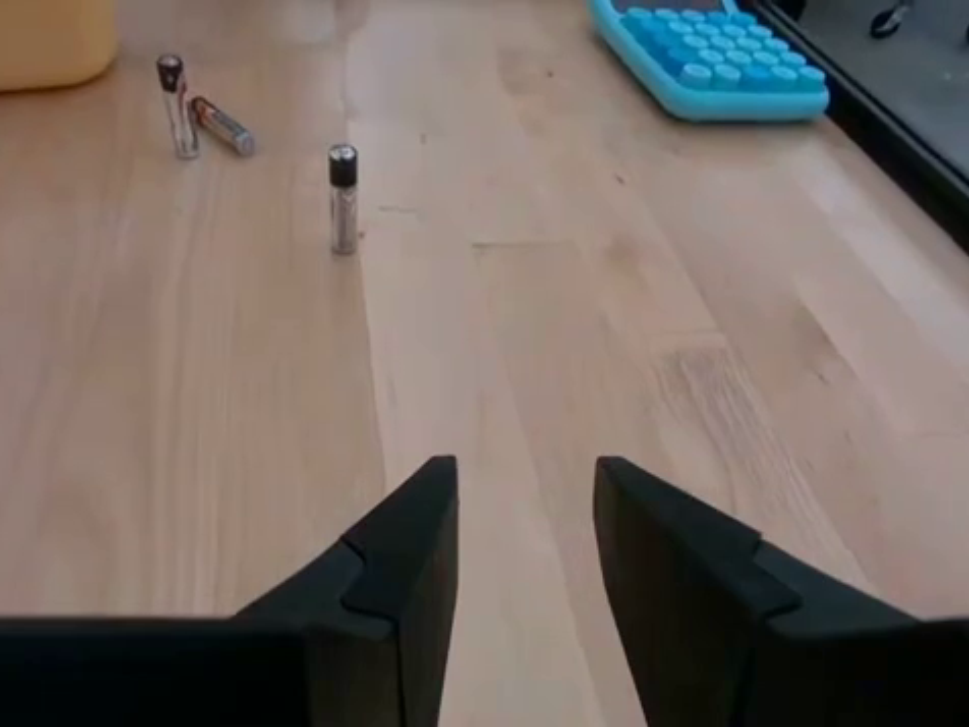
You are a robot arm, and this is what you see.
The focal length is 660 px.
claw alignment to the small dark cylindrical battery @ x=345, y=159:
0.054 m left; 0.042 m up
the small dark cylindrical battery @ x=345, y=159 along-axis distance ahead of gripper:
0.152 m
